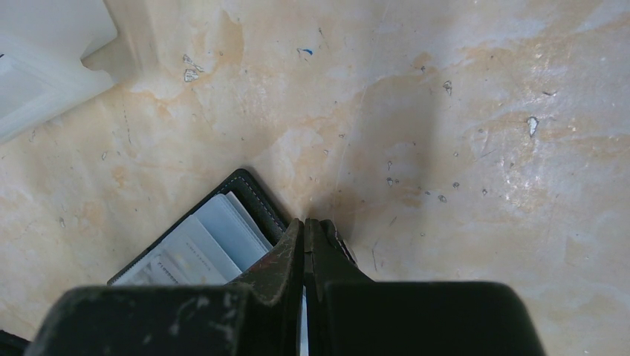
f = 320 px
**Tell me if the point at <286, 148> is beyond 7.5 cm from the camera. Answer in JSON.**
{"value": true}

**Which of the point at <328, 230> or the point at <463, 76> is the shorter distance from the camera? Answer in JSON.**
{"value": "point at <463, 76>"}

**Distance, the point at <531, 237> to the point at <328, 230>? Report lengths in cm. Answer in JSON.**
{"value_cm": 8.1}

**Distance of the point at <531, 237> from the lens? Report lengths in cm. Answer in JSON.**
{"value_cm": 12.0}

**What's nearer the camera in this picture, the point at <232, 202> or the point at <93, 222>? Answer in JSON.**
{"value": "point at <232, 202>"}

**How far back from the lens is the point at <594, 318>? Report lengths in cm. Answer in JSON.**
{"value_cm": 12.2}

